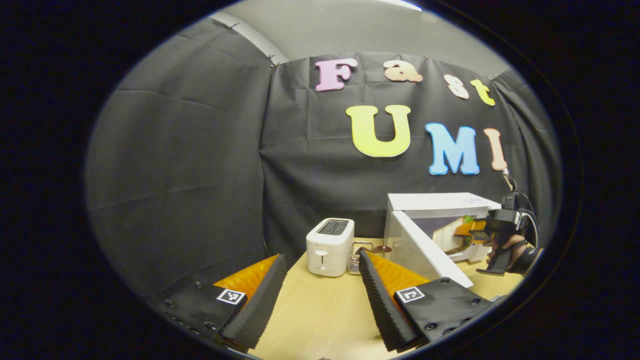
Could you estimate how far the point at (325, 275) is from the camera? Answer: 46.2 cm.
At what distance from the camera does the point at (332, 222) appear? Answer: 58.6 cm.
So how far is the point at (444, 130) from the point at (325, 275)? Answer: 97.2 cm.
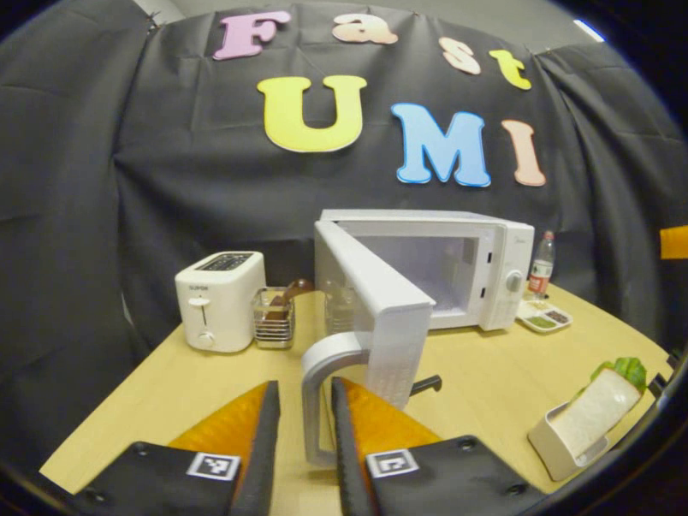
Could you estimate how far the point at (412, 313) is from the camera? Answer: 12.3 cm.
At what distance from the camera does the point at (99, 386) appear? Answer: 46.9 cm.
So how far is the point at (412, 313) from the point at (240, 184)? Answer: 73.3 cm.
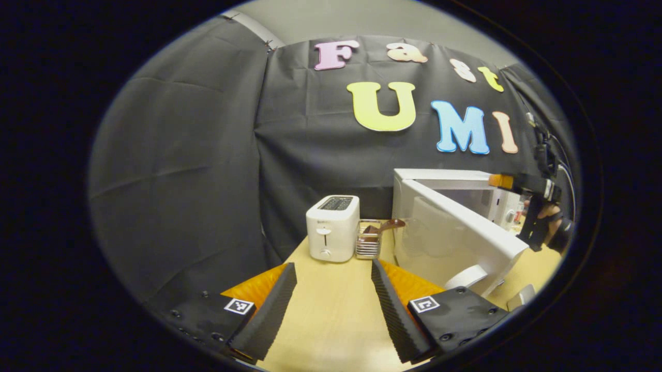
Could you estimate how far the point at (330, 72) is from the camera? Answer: 69.2 cm.
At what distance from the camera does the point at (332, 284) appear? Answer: 34.9 cm.
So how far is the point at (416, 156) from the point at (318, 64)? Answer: 80.6 cm.
